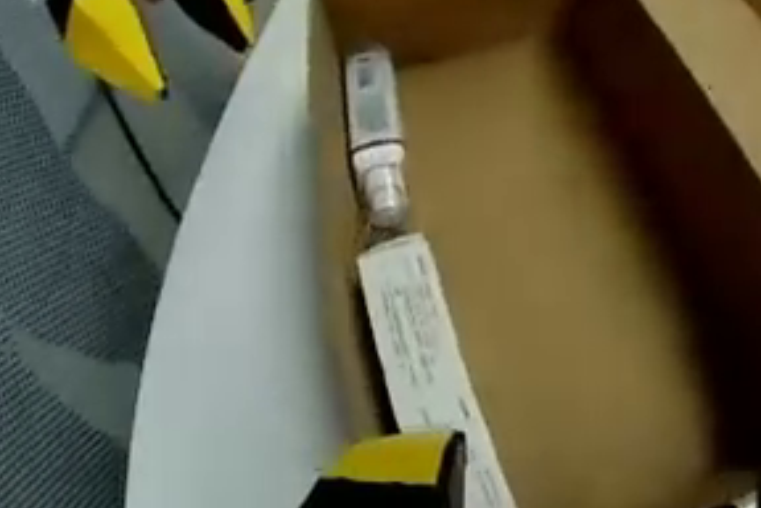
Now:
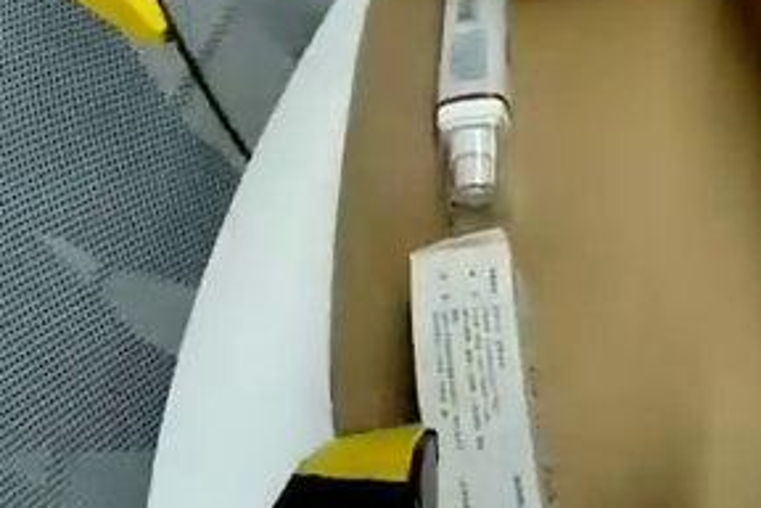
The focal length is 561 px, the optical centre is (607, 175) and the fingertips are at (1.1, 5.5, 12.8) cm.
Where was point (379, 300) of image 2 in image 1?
[345, 285]
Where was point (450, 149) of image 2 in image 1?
[366, 183]
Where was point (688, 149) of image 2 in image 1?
[549, 173]
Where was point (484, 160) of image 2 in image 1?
[394, 190]
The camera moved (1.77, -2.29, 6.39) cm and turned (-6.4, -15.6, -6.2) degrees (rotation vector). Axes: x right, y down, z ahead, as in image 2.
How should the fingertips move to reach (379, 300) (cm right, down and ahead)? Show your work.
Match in image 1: (345, 285)
Lens distortion: too large to triangulate
Depth ~ 13.7 cm
Right of the camera ~ -6.0 cm
Down from the camera ~ 3.3 cm
Offset = (right, down, depth) - fingertips = (-6.0, 3.3, 13.7) - (1.1, 5.5, 12.8) = (-7.1, -2.2, 0.9) cm
Would closing now pinch that exact spot? no
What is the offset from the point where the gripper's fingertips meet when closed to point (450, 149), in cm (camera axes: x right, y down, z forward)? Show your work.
Match in image 1: (366, 183)
Lens distortion: too large to triangulate
Depth ~ 20.8 cm
Right of the camera ~ -6.0 cm
Down from the camera ~ -1.0 cm
Offset = (right, down, depth) - fingertips = (-6.0, -1.0, 20.8) - (1.1, 5.5, 12.8) = (-7.1, -6.5, 8.0) cm
Would closing now pinch that exact spot? no
